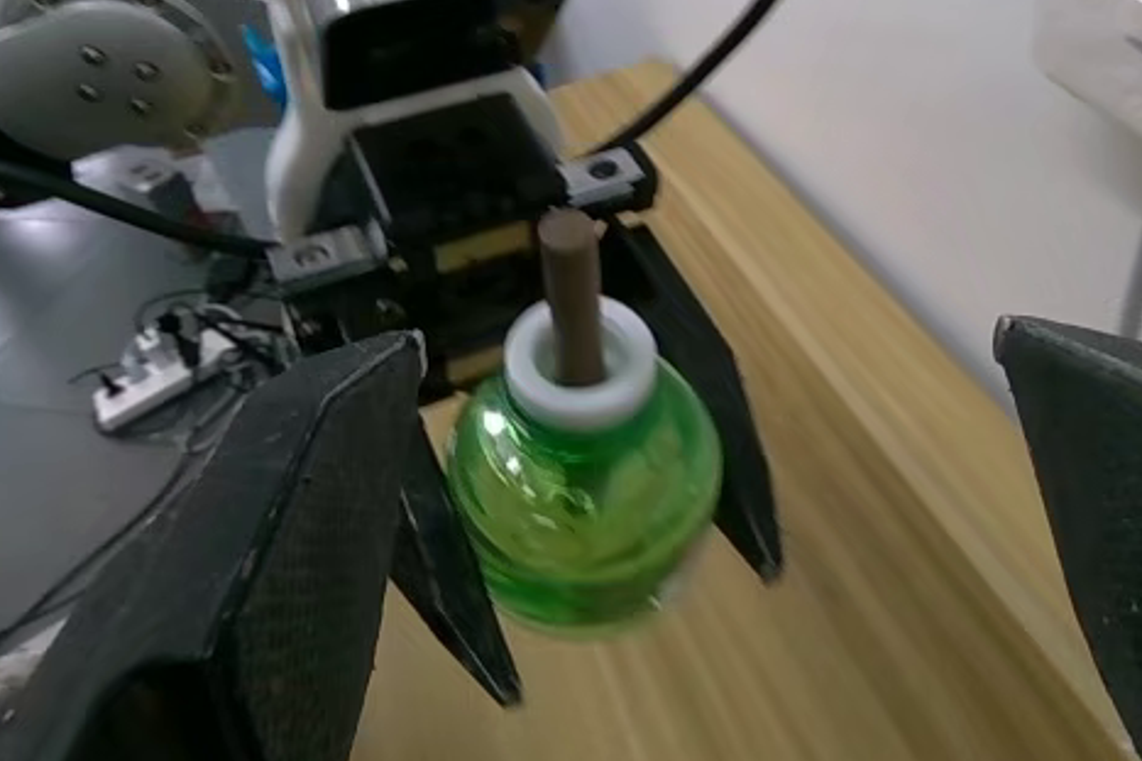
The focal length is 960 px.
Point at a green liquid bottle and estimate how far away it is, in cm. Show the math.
Position in the image: (588, 485)
Edges: (471, 401), (700, 539)
Span in pixels = sqrt((700 - 471)^2 + (539 - 401)^2) = 267 px
True span: about 3.7 cm
Distance = focal length * true span / span in pixels = 960 * 3.7 / 267 = 13.3 cm
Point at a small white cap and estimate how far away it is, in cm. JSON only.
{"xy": [571, 407], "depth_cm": 12.0}
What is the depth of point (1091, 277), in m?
0.31
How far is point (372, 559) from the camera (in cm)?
8.6
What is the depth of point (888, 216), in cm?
43.0
